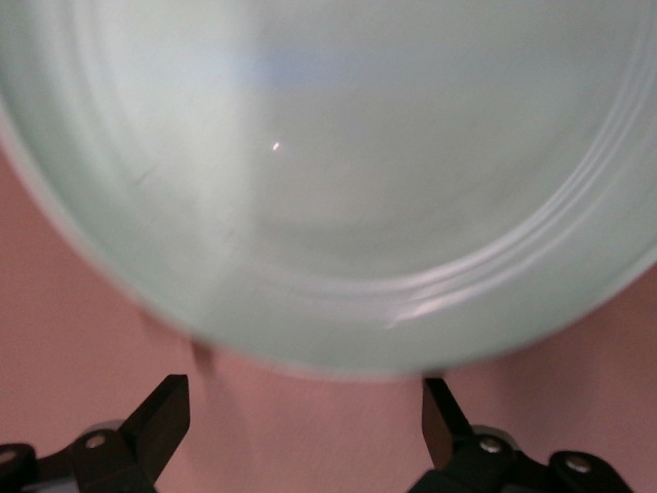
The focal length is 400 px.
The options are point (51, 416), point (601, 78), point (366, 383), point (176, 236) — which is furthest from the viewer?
point (51, 416)

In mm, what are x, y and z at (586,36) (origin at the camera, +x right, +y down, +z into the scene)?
(70, -59, 108)

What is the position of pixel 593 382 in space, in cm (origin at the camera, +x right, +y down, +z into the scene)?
(9.9, 5.0, 14.8)

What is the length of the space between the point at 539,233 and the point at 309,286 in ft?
0.248

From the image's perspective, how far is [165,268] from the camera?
0.131m

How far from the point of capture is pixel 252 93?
0.407ft

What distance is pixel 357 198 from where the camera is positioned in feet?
0.428

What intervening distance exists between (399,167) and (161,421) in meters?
0.111

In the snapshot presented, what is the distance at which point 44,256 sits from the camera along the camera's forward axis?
15.4 centimetres

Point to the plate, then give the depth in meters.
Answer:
(329,185), 0.130 meters

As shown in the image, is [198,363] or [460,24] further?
[198,363]

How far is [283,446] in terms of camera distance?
17.3 cm

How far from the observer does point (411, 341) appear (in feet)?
0.420

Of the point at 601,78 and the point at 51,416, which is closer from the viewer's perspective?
the point at 601,78

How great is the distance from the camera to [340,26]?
115 millimetres

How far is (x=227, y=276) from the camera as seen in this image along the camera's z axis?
136 millimetres

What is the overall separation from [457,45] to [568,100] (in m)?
0.036

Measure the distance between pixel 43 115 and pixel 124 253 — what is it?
0.046m
